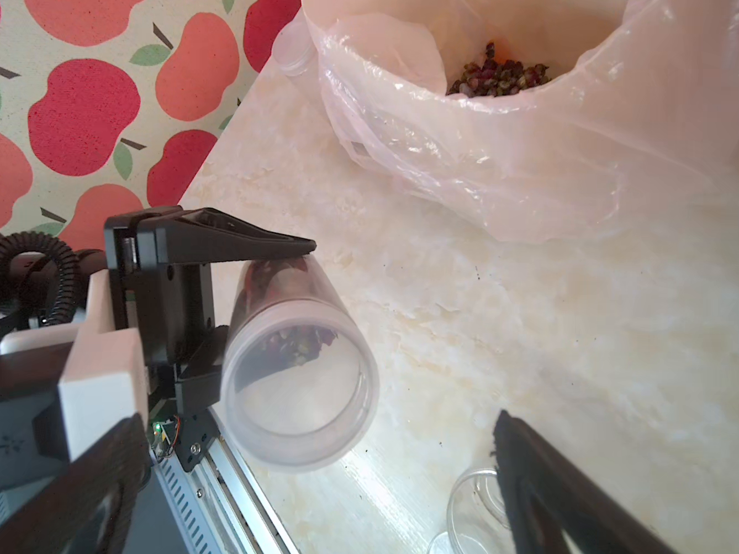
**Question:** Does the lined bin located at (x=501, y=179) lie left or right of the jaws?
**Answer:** right

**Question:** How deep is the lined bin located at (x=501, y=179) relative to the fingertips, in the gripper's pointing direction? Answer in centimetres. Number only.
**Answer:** 11.9

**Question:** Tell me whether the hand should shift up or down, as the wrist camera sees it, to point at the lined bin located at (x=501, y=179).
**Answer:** up

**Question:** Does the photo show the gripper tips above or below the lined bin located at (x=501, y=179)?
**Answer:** below

